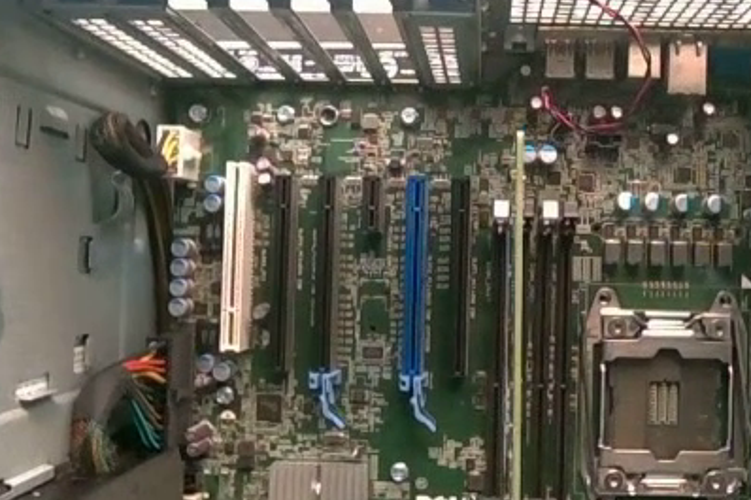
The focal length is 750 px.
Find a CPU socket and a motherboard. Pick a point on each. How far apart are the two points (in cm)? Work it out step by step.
CPU socket: pixel (667, 408), depth ≈ 34.2 cm
Motherboard: pixel (453, 299), depth ≈ 34.5 cm
Gap across the image ≈ 11.1 cm
Depth gap = 34.5 − 34.2 = 0.3 cm
Straight-line distance = √(gap across the image² + depth gap²) = √(11.1² + 0.3²) = 11.1 cm
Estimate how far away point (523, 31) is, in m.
0.320
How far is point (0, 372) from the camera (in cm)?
24.0
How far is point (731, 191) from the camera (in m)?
0.348
